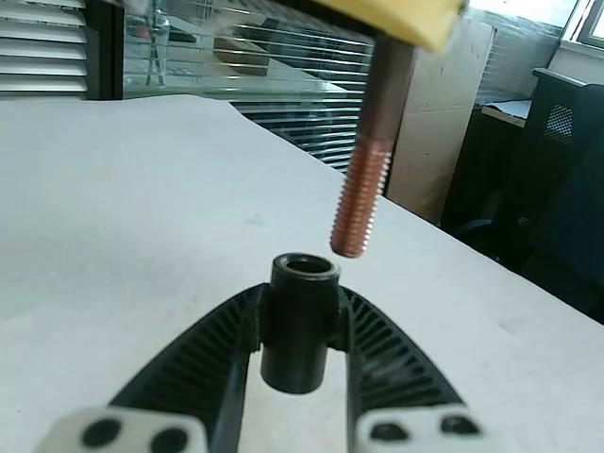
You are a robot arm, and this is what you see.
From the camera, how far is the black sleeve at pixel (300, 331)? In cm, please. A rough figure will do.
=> Roughly 12 cm from the viewpoint.
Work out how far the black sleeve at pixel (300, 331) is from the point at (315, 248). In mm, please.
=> 283 mm or so.
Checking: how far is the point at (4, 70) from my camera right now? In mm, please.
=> It's roughly 620 mm from the lens.
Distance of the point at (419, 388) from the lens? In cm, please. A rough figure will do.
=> Close to 9 cm.
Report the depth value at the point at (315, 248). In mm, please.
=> 405 mm.
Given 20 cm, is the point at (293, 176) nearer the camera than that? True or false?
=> False.
